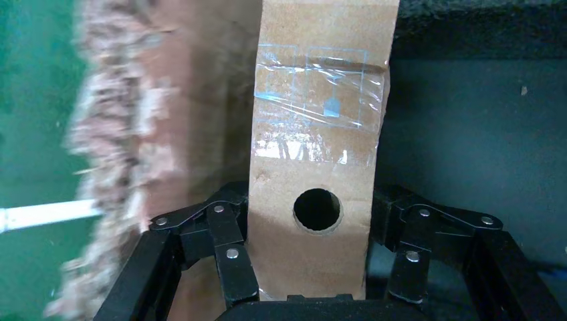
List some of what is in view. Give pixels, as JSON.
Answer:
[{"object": "taped box", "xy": [314, 134]}]

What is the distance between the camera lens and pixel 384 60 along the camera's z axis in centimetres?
11.9
